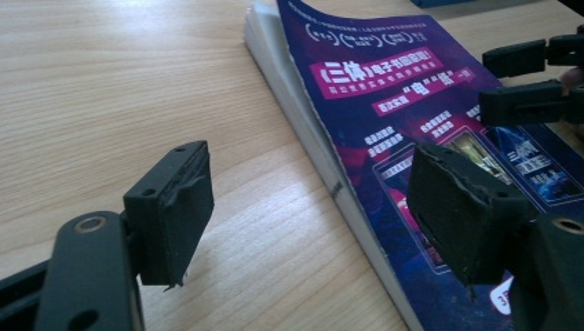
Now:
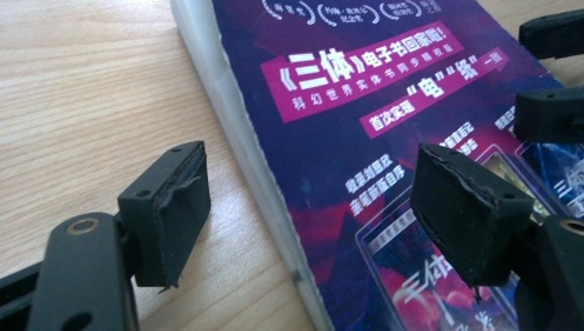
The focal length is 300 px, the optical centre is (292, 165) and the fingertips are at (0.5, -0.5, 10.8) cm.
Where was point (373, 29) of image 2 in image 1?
[378, 50]
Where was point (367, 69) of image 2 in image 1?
[375, 75]
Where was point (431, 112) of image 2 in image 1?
[421, 103]
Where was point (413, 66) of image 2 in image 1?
[407, 75]
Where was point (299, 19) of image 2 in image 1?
[329, 42]
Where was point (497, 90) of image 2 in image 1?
[468, 93]
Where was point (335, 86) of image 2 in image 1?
[354, 83]
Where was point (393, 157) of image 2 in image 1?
[395, 128]
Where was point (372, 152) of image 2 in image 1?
[381, 124]
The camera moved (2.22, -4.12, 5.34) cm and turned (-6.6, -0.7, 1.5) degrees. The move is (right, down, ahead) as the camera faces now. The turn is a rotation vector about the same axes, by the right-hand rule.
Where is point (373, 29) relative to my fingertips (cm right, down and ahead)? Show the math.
Same point in image 1: (378, 50)
Lens distortion: small
Corrected for the turn = (378, 50) rotated by (6.6, 0.7, -1.5) degrees = (383, 5)
Shift in y = 5 − 29 = -24 px
Pixels from centre = 5 − 165 = -160 px
Depth = (focal length × move down − pixels from centre × move ahead) / shift = (300 × (-4.12) − (-160) × 5.34) / (-24) = (-1236 − (-854.4)) / (-24) = -381.6 / (-24) = 15.9 cm
Right of the camera = (x − centre x) × depth / focal length = (373 − 292) × 15.9 / 300 = 4.3 cm
Down from the camera = (y − centre y) × depth / focal length = (29 − 165) × 15.9 / 300 = -7.2 cm
From the fingertips = (right, down, depth) − fingertips = (4.3, -7.2, 15.9) − (0.5, -0.5, 10.8) = (3.8, -6.7, 5.1) cm
If I closed now, would that point be between the fingertips? no
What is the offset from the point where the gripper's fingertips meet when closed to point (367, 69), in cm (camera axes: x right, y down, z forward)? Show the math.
Same point in image 1: (375, 75)
Lens distortion: small
Corrected for the turn = (375, 75) rotated by (6.6, 0.7, -1.5) degrees = (380, 33)
Shift in y = 33 − 69 = -36 px
Pixels from centre = 33 − 165 = -132 px
Depth = (focal length × move down − pixels from centre × move ahead) / shift = (300 × (-4.12) − (-132) × 5.34) / (-36) = (-1236 − (-704.88)) / (-36) = -531.12 / (-36) = 14.8 cm
Right of the camera = (x − centre x) × depth / focal length = (367 − 292) × 14.8 / 300 = 3.7 cm
Down from the camera = (y − centre y) × depth / focal length = (69 − 165) × 14.8 / 300 = -4.7 cm
From the fingertips = (right, down, depth) − fingertips = (3.7, -4.7, 14.8) − (0.5, -0.5, 10.8) = (3.2, -4.2, 4.0) cm
If I closed now, would that point be between the fingertips? no
